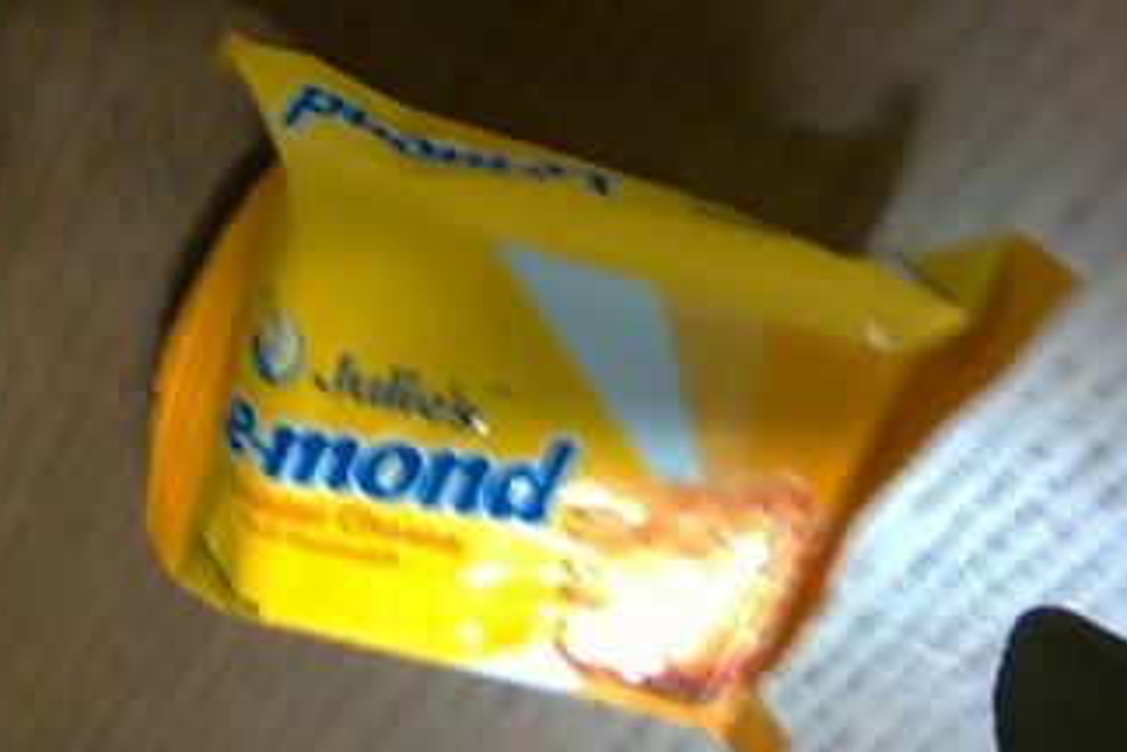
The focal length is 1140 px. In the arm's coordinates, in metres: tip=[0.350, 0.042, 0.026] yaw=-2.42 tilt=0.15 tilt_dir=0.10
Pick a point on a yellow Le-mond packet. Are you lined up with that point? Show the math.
Yellow Le-mond packet: at (544, 403)
Spot straight below the gripper: (459, 617)
Gap right in the picture: about 0.007 m
Gap up in the picture: about 0.022 m
Picture right, in the arm's axes = (cos(yaw), sin(yaw)) = (cos(-2.42), sin(-2.42)) = (-0.751, -0.661)
Picture up, in the arm's axes = (-sin(yaw), cos(yaw)) = (0.661, -0.751)
Move = gap right * picture right + gap up * picture up = 0.007 * (-0.751, -0.661) + 0.022 * (0.661, -0.751) = (0.009, -0.021) m
Target = tip + move = (0.350, 0.042) + (0.009, -0.021) = (0.359, 0.021) m
Distance to move = sqrt(0.009^2 + (-0.021)^2) = 0.023 m
Lined up (within 0.02 m)? 0.023 >= 0.02, so no
